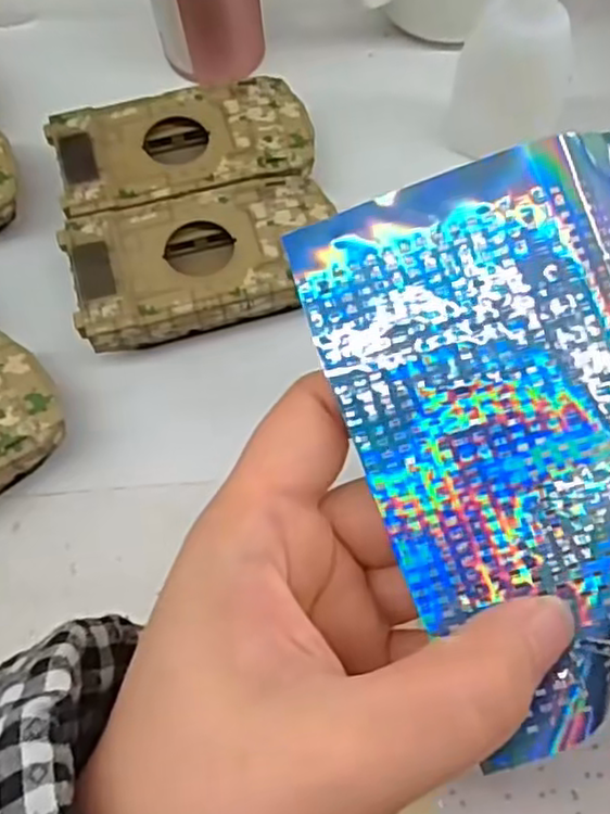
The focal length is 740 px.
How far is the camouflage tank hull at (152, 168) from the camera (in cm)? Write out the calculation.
Opposite edges: (58, 167), (310, 119)
Physical size ≈ 10.2 cm
Size in the image = sqrt((310 - 58)^2 + (167 - 119)^2) = 257 px
Depth = focal length * physical size / size in the image = 740 * 10.2 / 257 = 29.4 cm
